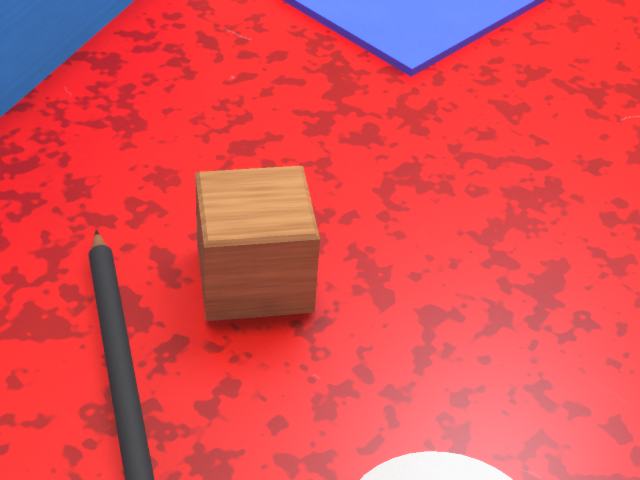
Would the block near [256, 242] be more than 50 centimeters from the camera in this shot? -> no
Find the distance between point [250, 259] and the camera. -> Close to 34.6 centimeters.
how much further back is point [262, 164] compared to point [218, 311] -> Roughly 6.4 centimeters.
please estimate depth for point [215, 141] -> I'd estimate 43.2 centimeters.
